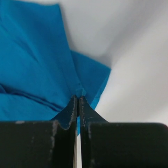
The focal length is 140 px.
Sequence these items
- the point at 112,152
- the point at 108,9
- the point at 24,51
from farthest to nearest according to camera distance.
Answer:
the point at 24,51
the point at 108,9
the point at 112,152

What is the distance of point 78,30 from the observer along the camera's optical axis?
18.9 centimetres

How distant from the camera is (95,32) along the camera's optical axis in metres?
0.19

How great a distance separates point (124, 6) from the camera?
172 millimetres

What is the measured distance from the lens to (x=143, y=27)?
0.598ft

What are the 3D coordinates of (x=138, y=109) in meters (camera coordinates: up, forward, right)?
(-0.045, 0.241, 0.096)

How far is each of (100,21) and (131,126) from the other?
0.17 m

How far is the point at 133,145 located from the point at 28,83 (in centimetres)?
22.7

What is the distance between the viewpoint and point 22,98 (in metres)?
0.24

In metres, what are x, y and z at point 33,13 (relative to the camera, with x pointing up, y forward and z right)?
(0.099, 0.188, -0.070)

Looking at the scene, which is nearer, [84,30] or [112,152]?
[112,152]

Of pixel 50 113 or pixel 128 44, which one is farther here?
pixel 50 113

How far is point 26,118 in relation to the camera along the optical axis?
0.26 metres

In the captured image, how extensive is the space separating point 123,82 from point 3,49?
199 mm

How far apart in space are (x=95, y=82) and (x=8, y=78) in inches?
5.89

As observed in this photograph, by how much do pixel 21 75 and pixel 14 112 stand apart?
75 mm

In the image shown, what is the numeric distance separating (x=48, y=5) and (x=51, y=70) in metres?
0.09

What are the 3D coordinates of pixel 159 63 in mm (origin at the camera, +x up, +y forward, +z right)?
(30, 203, 111)

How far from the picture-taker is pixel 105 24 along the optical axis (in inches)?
7.18

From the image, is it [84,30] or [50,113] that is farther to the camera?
[50,113]

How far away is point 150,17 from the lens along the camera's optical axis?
17.7 centimetres

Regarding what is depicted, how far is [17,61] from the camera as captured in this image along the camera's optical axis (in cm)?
22.0

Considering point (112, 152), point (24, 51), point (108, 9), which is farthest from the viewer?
point (24, 51)
